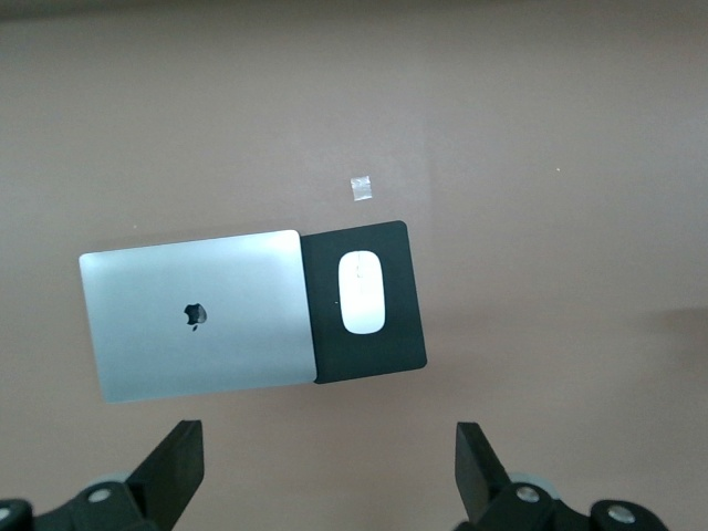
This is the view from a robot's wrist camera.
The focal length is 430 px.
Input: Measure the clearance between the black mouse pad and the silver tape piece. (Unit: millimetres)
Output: 35 mm
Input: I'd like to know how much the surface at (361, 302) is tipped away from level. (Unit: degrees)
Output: 1°
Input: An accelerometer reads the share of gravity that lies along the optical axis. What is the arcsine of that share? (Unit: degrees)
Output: 86°
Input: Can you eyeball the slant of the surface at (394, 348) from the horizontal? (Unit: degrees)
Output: 1°
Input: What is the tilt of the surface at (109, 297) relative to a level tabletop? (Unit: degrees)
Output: 2°
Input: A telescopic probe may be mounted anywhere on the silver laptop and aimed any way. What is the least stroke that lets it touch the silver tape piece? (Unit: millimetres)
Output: 89 mm
